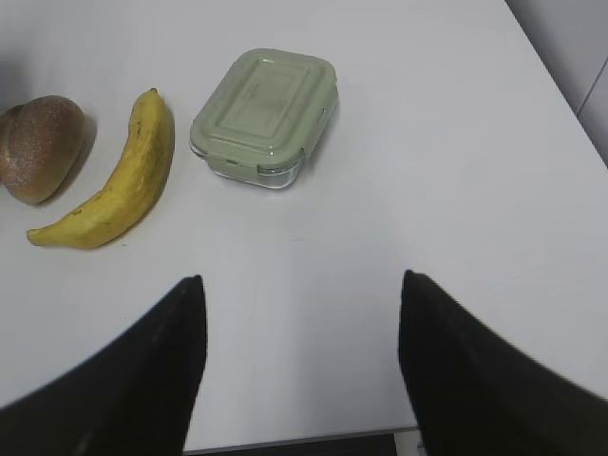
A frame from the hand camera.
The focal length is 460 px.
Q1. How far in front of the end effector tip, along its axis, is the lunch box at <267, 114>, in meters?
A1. About 0.298 meters along the axis.

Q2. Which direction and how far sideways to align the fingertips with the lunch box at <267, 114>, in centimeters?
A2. Best guess: 2.4 centimeters left.

